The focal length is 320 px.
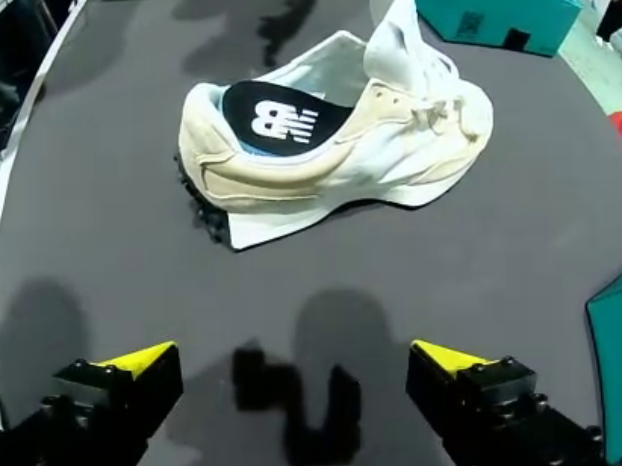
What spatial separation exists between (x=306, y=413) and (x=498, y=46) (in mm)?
576

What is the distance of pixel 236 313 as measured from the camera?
9.01 inches

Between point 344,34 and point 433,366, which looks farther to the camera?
point 344,34

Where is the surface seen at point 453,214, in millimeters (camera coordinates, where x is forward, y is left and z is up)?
(272, -130, 17)

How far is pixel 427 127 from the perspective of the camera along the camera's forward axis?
220 millimetres

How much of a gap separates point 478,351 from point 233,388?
19.5 centimetres

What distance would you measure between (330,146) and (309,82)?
0.07 metres

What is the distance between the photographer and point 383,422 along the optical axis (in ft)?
0.66

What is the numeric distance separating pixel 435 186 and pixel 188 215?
0.21 metres

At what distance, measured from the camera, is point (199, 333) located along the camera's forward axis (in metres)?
0.22

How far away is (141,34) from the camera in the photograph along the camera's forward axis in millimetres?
366

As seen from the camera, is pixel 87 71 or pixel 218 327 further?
pixel 87 71

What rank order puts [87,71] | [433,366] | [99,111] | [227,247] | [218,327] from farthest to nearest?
[87,71], [99,111], [227,247], [218,327], [433,366]

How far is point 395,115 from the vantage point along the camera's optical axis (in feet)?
0.62

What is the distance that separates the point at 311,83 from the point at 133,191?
184 mm

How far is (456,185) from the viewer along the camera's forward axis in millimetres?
285

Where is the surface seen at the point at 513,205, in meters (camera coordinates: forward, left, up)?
(0.282, -0.209, 0.028)

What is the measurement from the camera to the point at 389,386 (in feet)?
0.70

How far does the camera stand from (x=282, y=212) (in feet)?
0.77

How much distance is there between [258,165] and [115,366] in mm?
133

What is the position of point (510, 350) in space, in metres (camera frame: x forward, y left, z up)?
(0.226, -0.174, -0.101)

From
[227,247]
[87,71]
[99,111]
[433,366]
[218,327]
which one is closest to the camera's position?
[433,366]

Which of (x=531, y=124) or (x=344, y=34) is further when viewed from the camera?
(x=531, y=124)
